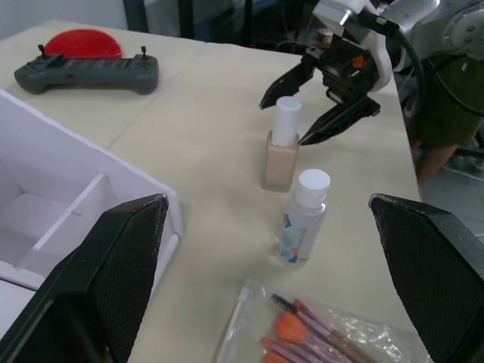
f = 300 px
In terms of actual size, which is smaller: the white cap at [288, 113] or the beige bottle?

the white cap

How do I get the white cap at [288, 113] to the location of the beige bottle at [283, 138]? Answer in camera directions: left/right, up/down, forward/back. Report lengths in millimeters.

left: 2 mm, down: 21 mm, forward: 20 mm

